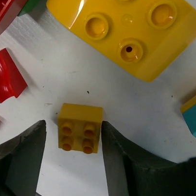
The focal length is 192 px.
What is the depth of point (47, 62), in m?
0.134
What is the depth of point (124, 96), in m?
0.140
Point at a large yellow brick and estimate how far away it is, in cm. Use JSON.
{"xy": [129, 27], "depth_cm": 7.0}
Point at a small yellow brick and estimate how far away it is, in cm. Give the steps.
Pixel: (79, 127)
Edge pixels: (76, 150), (82, 105)
Span in the image = √((82 − 76)² + (150 − 105)²) = 45 px
True span ≈ 3.5 cm
Depth = focal length × true span / span in the image = 192 × 3.5 / 45 = 14.9 cm
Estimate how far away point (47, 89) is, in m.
0.146
